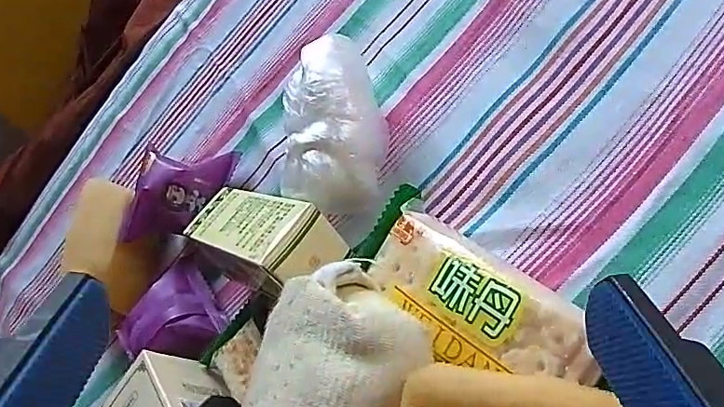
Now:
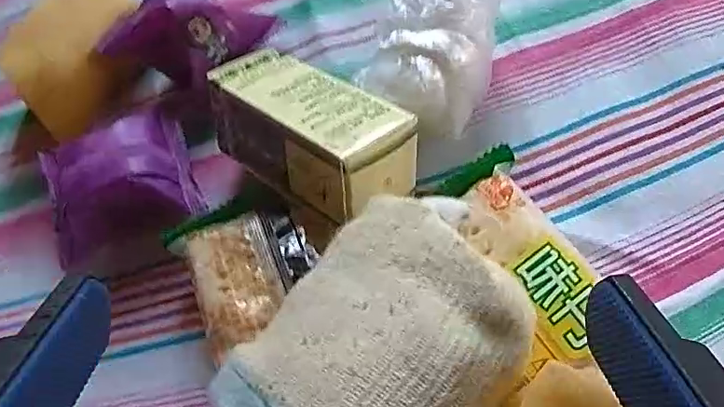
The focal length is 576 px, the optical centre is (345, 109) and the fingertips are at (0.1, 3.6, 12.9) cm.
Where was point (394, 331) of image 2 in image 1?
[294, 379]
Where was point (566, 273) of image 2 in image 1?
[468, 276]
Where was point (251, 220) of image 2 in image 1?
[249, 324]
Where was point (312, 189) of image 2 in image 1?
[269, 288]
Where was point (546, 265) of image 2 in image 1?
[452, 276]
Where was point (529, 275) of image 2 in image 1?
[442, 288]
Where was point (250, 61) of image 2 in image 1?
[209, 205]
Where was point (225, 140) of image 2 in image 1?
[223, 270]
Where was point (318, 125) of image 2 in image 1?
[246, 243]
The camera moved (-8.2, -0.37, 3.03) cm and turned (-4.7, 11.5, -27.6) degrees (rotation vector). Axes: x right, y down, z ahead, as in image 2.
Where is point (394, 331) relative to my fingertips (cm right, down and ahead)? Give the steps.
Same point in image 1: (294, 379)
Lens distortion: large, but it mostly cancels out here
With the camera's turn undone = (294, 379) rotated by (4.7, -11.5, 27.6) degrees = (68, 256)
Parallax in x = 68 − 394 = -326 px
Pixels from centre = 68 − 345 = -277 px
Depth = (focal length × move right − pixels from centre × move ahead) / parallax = (576 × (-8.2) − (-277) × 3.03) / (-326) = (-4723.2 − (-839.31)) / (-326) = -3883.89 / (-326) = 11.9 cm
Right of the camera ≈ 1.1 cm
Down from the camera ≈ 4.9 cm
Offset = (right, down, depth) − fingertips = (1.1, 4.9, 11.9) − (0.1, 3.6, 12.9) = (1.0, 1.3, -1.0) cm
Between the fingers? yes
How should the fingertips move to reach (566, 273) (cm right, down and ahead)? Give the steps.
Same point in image 1: (468, 276)
Lens distortion: large, but it mostly cancels out here
With the camera's turn undone = (468, 276) rotated by (4.7, -11.5, 27.6) degrees = (276, 236)
Parallax in x = 276 − 566 = -290 px
Pixels from centre = 276 − 345 = -69 px
Depth = (focal length × move right − pixels from centre × move ahead) / parallax = (576 × (-8.2) − (-69) × 3.03) / (-290) = (-4723.2 − (-209.07)) / (-290) = -4514.13 / (-290) = 15.6 cm
Right of the camera ≈ 6.5 cm
Down from the camera ≈ 4.8 cm
Offset = (right, down, depth) − fingertips = (6.5, 4.8, 15.6) − (0.1, 3.6, 12.9) = (6.4, 1.2, 2.7) cm
Between the fingers? no
